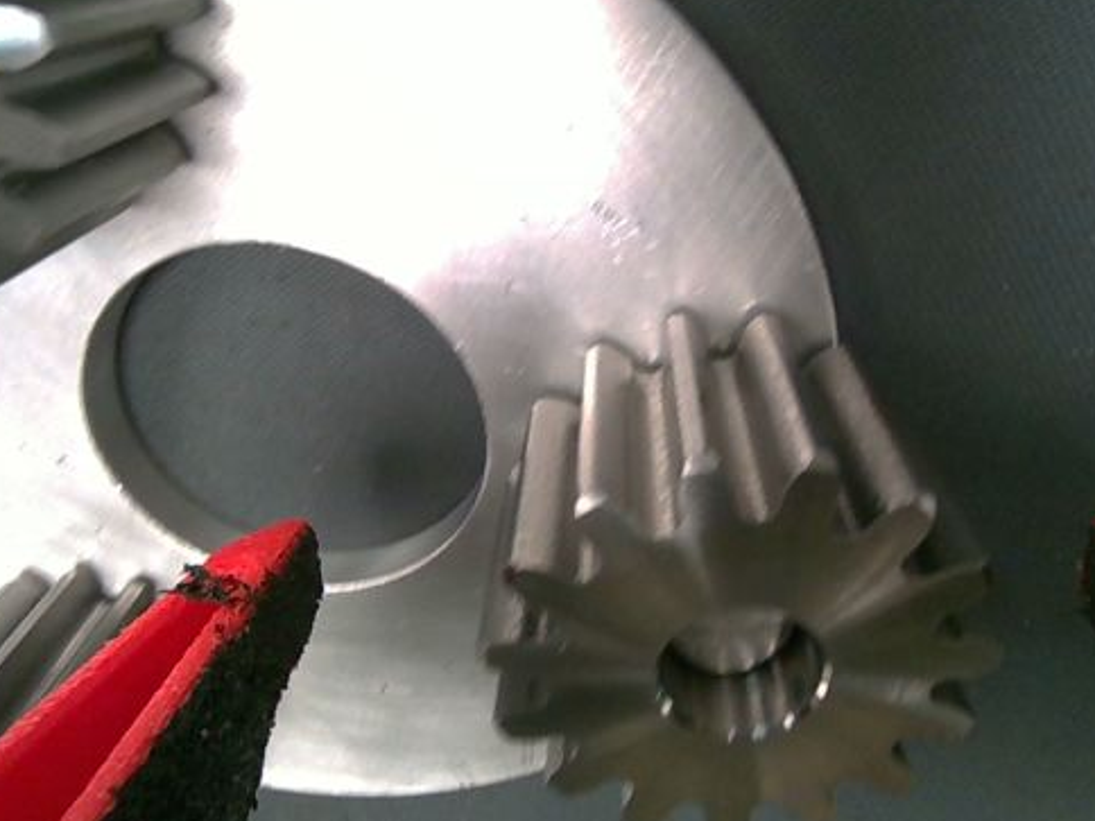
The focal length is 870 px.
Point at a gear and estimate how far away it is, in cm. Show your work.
Location: (727, 636)
Opposite edges: (698, 326), (764, 798)
Size in pixels = √((764 − 698)² + (798 − 326)²) = 477 px
Actual size ≈ 5.2 cm
Distance from the camera = focal length × actual size / size in pixels = 870 × 5.2 / 477 = 9.5 cm
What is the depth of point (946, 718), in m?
0.088
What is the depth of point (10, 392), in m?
0.108
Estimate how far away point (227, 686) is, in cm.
7.4
